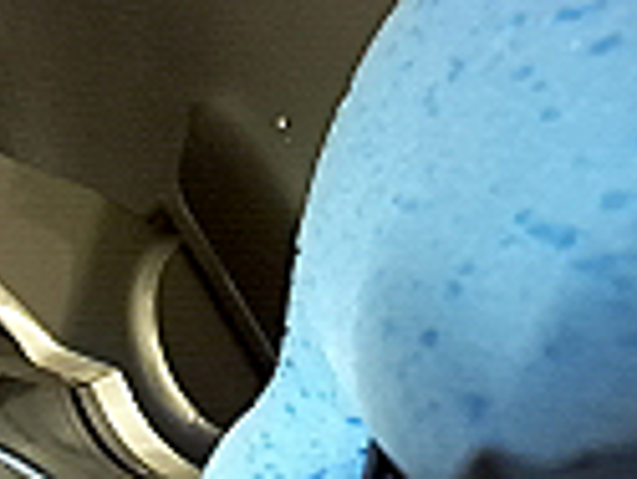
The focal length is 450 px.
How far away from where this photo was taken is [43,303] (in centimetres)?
16.2

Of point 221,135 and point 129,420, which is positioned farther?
point 221,135

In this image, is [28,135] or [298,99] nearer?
[298,99]

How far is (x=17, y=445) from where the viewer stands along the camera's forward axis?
0.202 m

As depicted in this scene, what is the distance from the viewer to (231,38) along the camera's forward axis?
0.770 ft

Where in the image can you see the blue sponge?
(547, 231)

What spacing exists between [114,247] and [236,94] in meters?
0.102

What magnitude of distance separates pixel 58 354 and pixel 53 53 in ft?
0.800

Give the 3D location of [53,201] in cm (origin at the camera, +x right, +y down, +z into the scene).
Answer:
(-10.3, -1.5, 18.1)

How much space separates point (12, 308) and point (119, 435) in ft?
0.204

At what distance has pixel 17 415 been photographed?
19.8 centimetres

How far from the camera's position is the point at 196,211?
0.693 feet

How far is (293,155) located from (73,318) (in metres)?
0.121

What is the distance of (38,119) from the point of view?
329 mm

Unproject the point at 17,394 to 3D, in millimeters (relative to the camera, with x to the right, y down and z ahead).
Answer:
(-127, 66, 196)

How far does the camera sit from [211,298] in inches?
8.42

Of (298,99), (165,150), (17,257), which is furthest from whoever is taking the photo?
(165,150)

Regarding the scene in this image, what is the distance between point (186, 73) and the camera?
0.839 feet
